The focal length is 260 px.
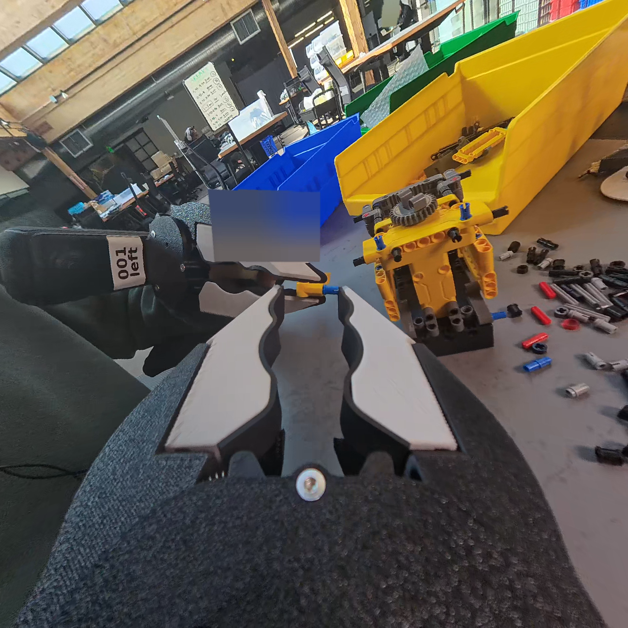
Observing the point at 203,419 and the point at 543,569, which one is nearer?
the point at 543,569

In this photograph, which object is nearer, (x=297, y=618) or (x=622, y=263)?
(x=297, y=618)

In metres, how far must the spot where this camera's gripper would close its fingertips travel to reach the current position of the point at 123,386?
0.25

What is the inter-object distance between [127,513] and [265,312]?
0.07 meters

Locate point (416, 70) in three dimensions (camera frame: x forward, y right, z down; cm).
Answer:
(47.7, 18.6, -44.1)

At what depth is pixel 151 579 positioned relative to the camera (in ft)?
0.13

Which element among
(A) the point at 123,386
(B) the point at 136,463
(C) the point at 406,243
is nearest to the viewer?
(B) the point at 136,463

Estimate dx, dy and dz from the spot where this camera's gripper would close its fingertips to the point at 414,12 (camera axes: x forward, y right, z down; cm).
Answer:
(408.0, 162.1, -483.3)

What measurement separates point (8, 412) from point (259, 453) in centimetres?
23.4

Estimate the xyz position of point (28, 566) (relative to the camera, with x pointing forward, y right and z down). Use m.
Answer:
(0.151, -0.164, 0.145)

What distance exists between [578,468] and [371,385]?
0.454 ft

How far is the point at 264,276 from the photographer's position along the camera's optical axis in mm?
222

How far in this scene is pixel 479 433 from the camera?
6.5cm

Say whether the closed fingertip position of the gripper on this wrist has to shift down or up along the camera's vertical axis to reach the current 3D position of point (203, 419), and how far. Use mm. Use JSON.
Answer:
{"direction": "down", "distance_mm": 42}

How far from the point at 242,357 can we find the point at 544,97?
0.29 m

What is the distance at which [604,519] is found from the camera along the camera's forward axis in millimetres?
117

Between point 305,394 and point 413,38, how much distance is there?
11.608 feet

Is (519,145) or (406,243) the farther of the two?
(519,145)

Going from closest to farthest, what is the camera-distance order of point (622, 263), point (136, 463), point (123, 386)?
point (136, 463) → point (622, 263) → point (123, 386)

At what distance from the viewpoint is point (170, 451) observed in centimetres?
6.1

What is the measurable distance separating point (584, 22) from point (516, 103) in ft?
0.30

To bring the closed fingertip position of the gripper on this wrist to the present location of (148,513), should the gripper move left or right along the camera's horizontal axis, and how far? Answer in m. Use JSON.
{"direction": "left", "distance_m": 0.032}

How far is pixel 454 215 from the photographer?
15.5 centimetres

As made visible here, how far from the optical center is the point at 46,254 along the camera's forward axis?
151 mm

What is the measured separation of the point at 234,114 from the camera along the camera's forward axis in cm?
191.5

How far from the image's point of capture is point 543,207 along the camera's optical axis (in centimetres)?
26.2

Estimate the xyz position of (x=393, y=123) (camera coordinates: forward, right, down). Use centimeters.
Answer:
(38.1, 11.5, -27.5)
